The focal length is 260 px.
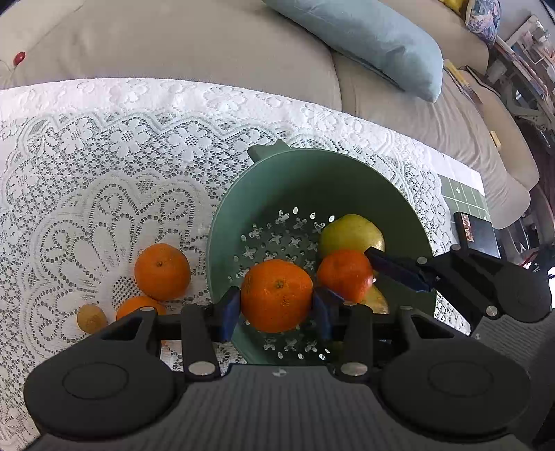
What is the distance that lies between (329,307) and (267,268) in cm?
4.7

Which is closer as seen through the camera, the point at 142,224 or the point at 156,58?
the point at 142,224

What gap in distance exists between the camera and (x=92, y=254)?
0.641 feet

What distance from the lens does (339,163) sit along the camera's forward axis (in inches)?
8.70

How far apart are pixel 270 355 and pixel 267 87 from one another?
35.9cm

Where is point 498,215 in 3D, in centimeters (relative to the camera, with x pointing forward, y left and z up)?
(75.4, -87.6, 6.3)

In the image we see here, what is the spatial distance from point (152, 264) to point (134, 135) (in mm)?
170

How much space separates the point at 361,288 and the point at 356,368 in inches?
4.69

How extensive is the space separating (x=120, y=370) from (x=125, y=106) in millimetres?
324

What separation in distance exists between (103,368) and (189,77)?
38.0 cm

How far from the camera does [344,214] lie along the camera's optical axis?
265 millimetres

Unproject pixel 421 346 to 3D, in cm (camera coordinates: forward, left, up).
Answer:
(6.4, -4.3, -3.4)

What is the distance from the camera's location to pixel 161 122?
0.267 meters

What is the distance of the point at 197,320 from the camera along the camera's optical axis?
0.287 feet

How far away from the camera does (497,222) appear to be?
80.0 cm

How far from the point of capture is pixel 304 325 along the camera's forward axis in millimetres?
235

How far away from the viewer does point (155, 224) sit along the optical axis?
0.226 metres

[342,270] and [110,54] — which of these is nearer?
[342,270]

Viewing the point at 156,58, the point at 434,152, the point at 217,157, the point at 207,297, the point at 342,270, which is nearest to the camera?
the point at 342,270

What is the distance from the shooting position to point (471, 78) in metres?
0.784

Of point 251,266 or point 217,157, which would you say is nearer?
point 251,266

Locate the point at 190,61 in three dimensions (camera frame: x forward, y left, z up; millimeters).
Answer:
(324, 137, 266)

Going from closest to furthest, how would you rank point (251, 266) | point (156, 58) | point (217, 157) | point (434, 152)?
point (251, 266) → point (217, 157) → point (156, 58) → point (434, 152)
